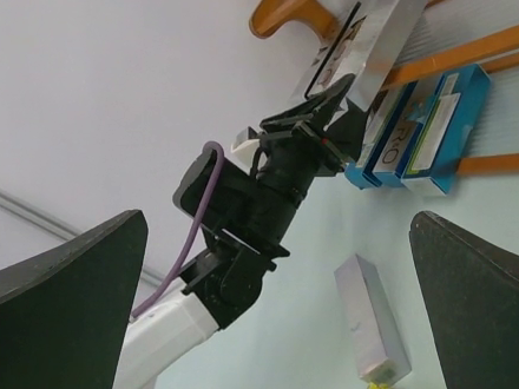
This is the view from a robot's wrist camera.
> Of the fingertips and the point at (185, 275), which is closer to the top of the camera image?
The fingertips.
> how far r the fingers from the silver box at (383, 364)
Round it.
39 cm.
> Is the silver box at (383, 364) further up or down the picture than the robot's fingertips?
Down.
